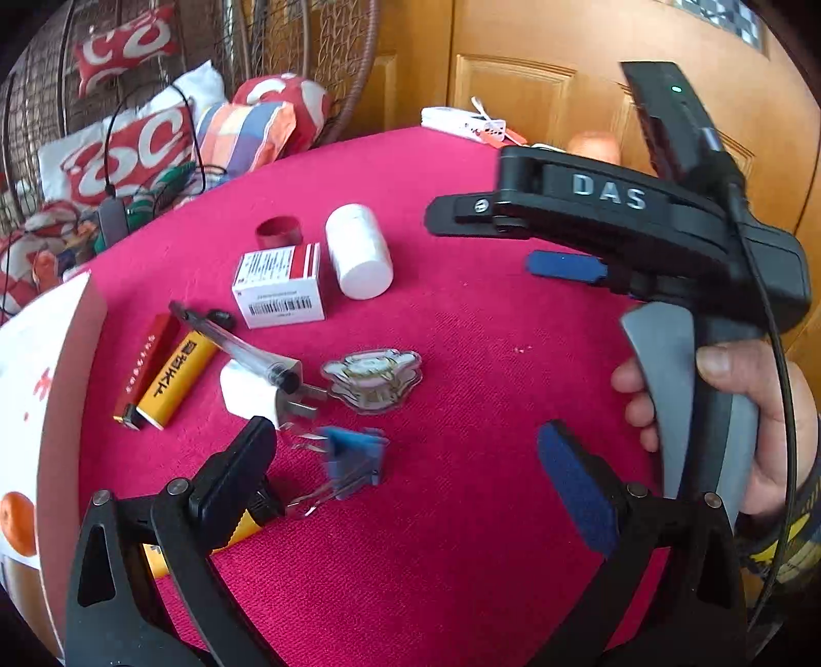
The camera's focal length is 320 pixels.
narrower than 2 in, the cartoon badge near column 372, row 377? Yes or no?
yes
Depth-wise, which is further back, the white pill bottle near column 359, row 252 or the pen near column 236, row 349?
It would be the white pill bottle.
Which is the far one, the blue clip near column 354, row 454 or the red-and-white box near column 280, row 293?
It would be the red-and-white box.
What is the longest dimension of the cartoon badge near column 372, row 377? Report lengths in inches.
I'd say 1.7 in.
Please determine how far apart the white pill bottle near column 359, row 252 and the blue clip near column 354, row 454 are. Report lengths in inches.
I'd say 4.3 in.
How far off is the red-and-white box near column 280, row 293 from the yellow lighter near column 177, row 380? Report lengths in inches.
Straight line: 2.9 in.
